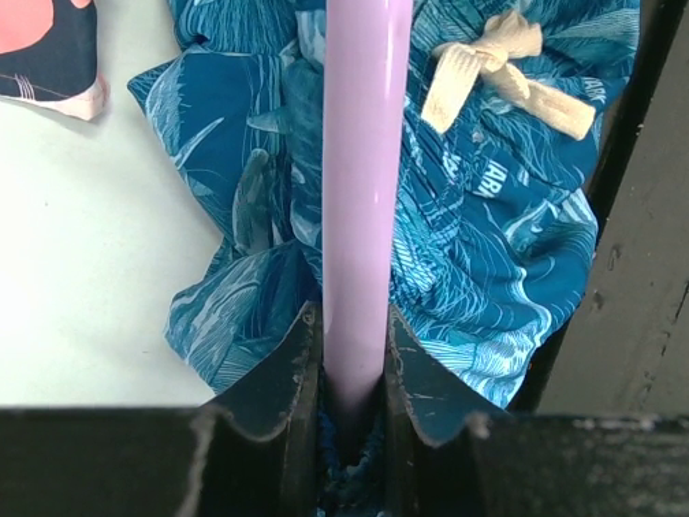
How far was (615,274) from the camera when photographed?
303mm

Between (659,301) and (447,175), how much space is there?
0.189 meters

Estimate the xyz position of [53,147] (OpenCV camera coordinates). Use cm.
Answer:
(-15.1, -5.8, 28.0)

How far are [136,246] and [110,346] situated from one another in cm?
5.5

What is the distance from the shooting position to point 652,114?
0.981ft

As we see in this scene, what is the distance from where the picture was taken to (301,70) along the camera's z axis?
20.6cm

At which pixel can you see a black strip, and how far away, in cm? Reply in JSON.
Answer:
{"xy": [684, 193], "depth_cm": 30.1}

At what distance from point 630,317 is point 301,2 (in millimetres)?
248

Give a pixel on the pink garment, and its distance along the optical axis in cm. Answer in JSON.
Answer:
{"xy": [2, 4], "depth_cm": 25.1}

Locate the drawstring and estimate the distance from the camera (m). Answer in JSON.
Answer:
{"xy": [499, 64], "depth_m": 0.212}

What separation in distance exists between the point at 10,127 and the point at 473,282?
0.813ft

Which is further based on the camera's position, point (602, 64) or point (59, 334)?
point (59, 334)

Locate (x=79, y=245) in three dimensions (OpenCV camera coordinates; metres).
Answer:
(-0.139, -0.007, 0.284)

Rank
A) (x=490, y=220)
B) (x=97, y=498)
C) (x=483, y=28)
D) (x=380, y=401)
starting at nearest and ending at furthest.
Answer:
(x=97, y=498) < (x=380, y=401) < (x=490, y=220) < (x=483, y=28)

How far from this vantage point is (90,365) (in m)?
0.288

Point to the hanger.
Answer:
[364,126]

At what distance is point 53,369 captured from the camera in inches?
11.31

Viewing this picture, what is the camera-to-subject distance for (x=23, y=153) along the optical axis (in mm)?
279

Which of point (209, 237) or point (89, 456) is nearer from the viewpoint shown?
point (89, 456)

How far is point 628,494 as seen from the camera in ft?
0.103

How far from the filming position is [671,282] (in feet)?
0.996
